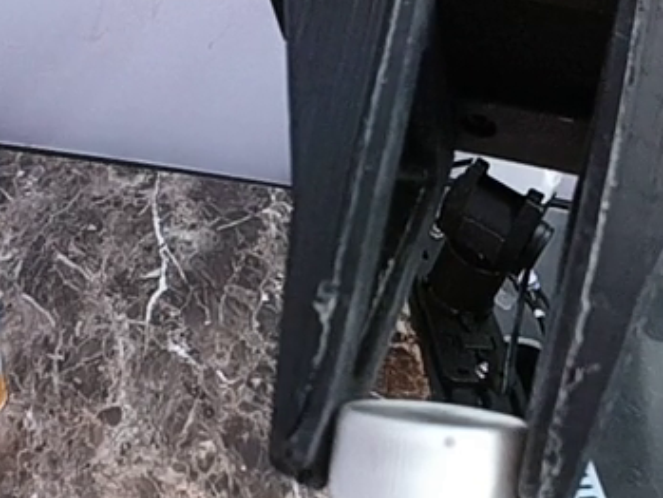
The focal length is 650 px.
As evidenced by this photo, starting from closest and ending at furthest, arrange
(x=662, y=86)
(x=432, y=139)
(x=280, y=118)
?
(x=662, y=86) < (x=432, y=139) < (x=280, y=118)

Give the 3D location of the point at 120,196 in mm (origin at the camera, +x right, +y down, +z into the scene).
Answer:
(-196, -49, 584)

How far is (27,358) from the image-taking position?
1.391ft

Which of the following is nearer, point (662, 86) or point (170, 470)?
point (662, 86)

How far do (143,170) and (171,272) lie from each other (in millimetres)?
147

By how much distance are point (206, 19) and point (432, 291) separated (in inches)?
13.42

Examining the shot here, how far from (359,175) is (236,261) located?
1.604 feet

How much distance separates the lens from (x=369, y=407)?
0.081 metres

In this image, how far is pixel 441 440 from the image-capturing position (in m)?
0.070

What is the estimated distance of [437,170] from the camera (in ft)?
0.394

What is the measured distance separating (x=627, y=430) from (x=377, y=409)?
1.723 ft

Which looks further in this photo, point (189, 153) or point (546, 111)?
point (189, 153)

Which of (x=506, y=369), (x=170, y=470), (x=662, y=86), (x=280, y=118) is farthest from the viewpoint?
(x=280, y=118)

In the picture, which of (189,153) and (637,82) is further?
(189,153)

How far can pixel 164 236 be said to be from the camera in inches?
22.07

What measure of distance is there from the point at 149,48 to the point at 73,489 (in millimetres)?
434

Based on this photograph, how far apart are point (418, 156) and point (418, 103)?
0.046ft

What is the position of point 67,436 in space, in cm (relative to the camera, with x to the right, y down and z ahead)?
(-17.3, 11.9, 38.8)

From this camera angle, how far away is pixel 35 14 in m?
0.582

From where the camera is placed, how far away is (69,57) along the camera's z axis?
61.6 centimetres

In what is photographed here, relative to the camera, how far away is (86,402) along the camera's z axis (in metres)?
0.413

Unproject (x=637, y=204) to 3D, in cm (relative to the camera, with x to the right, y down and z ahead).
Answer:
(3.5, -0.5, 6.9)

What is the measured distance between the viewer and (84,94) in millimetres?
644
